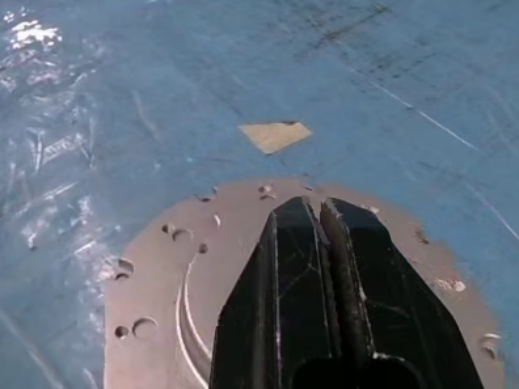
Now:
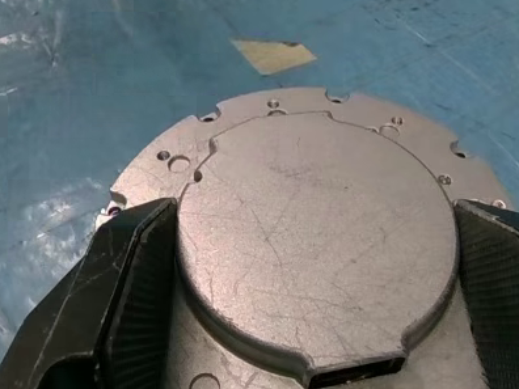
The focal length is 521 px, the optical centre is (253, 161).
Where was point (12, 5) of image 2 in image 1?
[53, 117]
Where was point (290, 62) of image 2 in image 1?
[290, 139]
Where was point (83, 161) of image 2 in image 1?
[121, 248]
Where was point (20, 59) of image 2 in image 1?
[63, 164]
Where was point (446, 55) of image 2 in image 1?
[425, 116]
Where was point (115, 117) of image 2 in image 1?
[145, 206]
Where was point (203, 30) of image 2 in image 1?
[214, 120]
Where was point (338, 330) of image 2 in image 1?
hidden
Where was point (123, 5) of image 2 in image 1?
[145, 106]
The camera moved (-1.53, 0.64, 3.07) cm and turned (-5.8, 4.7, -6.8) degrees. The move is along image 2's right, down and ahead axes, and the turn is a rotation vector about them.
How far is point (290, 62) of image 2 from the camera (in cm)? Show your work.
In image 1: (290, 139)
Lens distortion: small
Without the rotation = (290, 139) rotated by (5.8, -4.7, 6.8) degrees = (253, 88)
Shift in x = 253 - 290 = -37 px
Pixels from centre = 253 - 253 = 0 px
Depth = (focal length * move right - pixels from centre * move ahead) / shift = (521 * (-1.53) - 0 * 3.07) / (-37) = (-797.13 - 0) / (-37) = -797.13 / (-37) = 21.5 cm
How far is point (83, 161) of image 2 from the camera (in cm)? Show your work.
In image 1: (121, 248)
Lens distortion: small
Without the rotation = (121, 248) rotated by (5.8, -4.7, 6.8) degrees = (70, 177)
Shift in y = 177 - 161 = 16 px
Pixels from centre = 177 - 161 = 16 px
Depth = (focal length * move down - pixels from centre * move ahead) / shift = (521 * 0.64 - 16 * 3.07) / 16 = (333.44 - 49.12) / 16 = 284.32 / 16 = 17.8 cm
